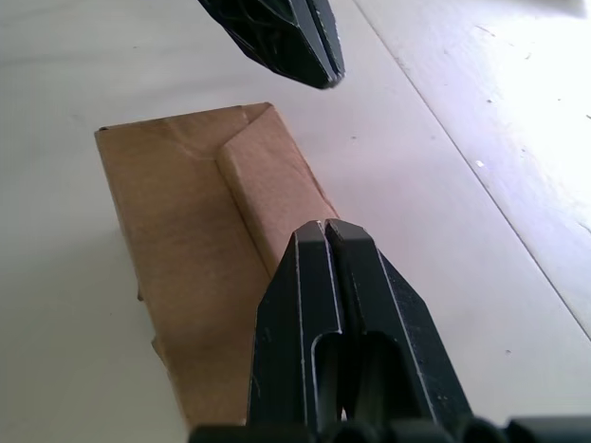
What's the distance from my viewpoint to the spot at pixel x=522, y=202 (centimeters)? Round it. 23 cm
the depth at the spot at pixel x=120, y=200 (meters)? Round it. 0.11 m
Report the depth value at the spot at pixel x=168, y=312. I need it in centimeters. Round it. 10 cm
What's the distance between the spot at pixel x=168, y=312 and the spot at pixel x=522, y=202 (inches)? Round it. 9 in
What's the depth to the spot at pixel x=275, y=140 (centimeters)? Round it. 14 cm
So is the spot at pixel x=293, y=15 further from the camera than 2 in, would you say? yes
